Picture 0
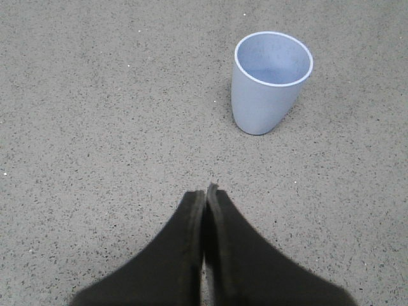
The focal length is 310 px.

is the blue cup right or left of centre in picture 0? right
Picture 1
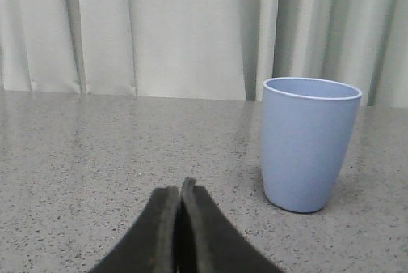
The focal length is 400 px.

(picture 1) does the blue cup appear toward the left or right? right
